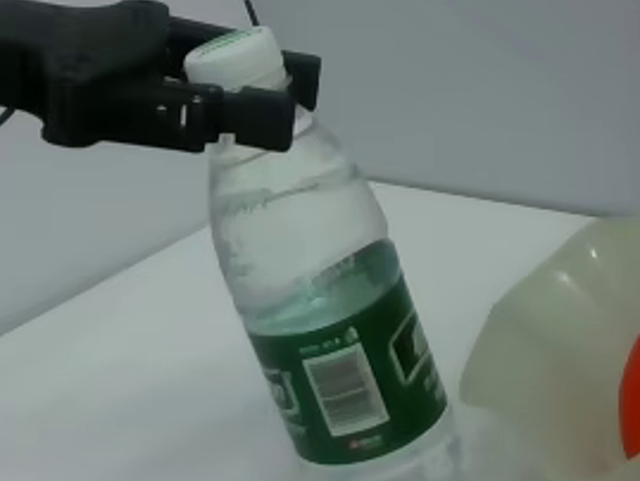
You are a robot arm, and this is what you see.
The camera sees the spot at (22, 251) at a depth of 92.7 cm.
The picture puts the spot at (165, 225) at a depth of 97.0 cm.
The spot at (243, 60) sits 47.1 cm from the camera.
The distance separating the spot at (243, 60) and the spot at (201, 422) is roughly 26.2 cm.
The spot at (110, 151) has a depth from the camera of 94.4 cm.
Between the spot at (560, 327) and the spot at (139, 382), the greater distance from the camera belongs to the spot at (139, 382).
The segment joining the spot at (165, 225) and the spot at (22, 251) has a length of 10.0 cm.
